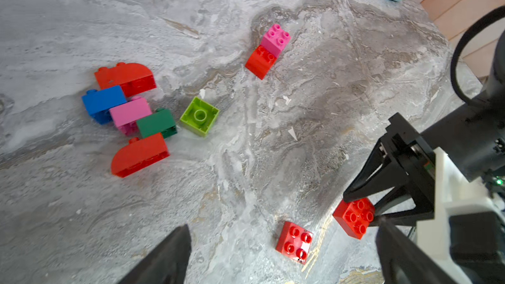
Operator: Does the gripper undershoot the pink brick @ x=130, y=113 with its fingertips when it advances 20 cm in its pointing direction? Write 1 for yes and 0 for no.
Robot: 0
Operator: Imagine someone sliding the blue brick @ x=102, y=103 over to the lime brick @ x=198, y=116. Right or left, in the image?
Robot: right
Operator: which direction does the dark green brick @ x=156, y=122 need to go to line up with the gripper, right or left as seen in the picture?
Robot: right
Operator: As seen in the picture, which way should the gripper move horizontally to make room between itself and the pink brick @ x=130, y=113?
Robot: right
